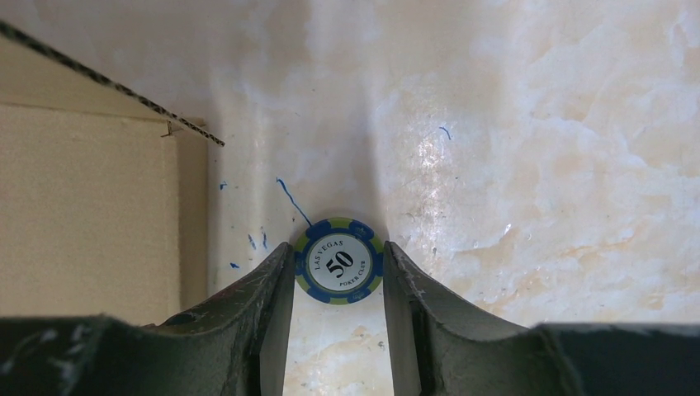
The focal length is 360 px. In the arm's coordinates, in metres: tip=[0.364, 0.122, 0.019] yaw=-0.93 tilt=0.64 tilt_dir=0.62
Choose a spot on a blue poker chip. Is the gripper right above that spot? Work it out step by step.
Blue poker chip: pixel (338, 247)
Where the gripper would land: (340, 249)
Offset right in the picture ≈ -0.001 m
Offset up in the picture ≈ 0.001 m
Picture right, in the arm's axes = (cos(yaw), sin(yaw)) = (cos(-0.93), sin(-0.93)) = (0.598, -0.802)
Picture up, in the arm's axes = (-sin(yaw), cos(yaw)) = (0.802, 0.598)
Move = offset right × picture right + offset up × picture up = -0.001 × (0.598, -0.802) + 0.001 × (0.802, 0.598) = (0.000, 0.001) m
New position = tip + move = (0.364, 0.122) + (0.000, 0.001) = (0.364, 0.123) m
Distance to move = √(0.000² + 0.001²) = 0.001 m
Lined up (within 0.02 m)? 0.001 < 0.02, so yes
